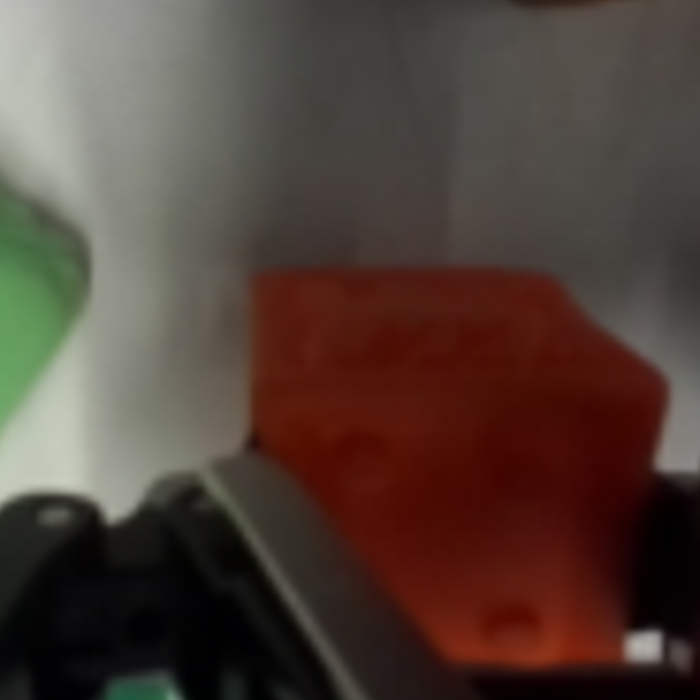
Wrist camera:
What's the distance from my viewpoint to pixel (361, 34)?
17.8 cm
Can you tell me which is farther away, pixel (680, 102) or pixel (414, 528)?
Pixel (680, 102)
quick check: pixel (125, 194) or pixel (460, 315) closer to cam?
Pixel (460, 315)
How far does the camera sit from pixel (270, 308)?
15.6 cm
